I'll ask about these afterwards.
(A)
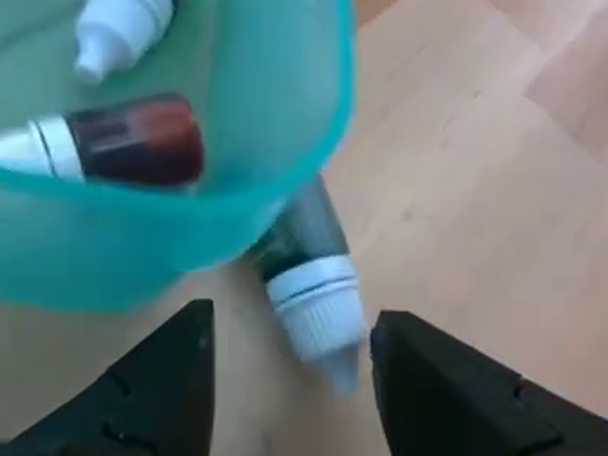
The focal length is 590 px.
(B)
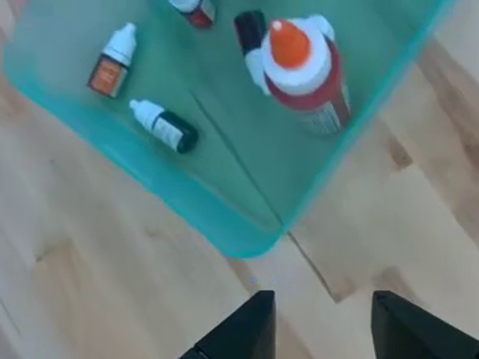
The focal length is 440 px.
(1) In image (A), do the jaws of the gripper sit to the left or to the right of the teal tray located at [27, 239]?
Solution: Right.
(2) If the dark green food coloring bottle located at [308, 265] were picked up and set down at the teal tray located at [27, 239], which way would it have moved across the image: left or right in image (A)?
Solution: Left.
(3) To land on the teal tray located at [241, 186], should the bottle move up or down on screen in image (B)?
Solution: Down.
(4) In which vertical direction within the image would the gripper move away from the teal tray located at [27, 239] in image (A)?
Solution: Down.
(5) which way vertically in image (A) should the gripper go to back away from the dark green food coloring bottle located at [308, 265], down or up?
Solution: Down.
